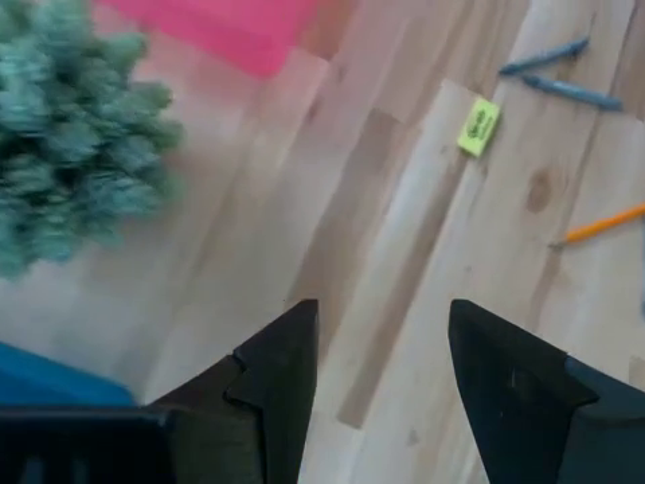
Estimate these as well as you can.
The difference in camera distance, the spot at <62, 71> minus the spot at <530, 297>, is -11.9 cm.
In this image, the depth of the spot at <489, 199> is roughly 33.6 cm.
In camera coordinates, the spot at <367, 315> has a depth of 32.0 cm.
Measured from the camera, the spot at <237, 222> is 32.5 cm away.
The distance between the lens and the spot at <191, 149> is 33.1 cm.
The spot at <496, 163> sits 34.1 cm from the camera.
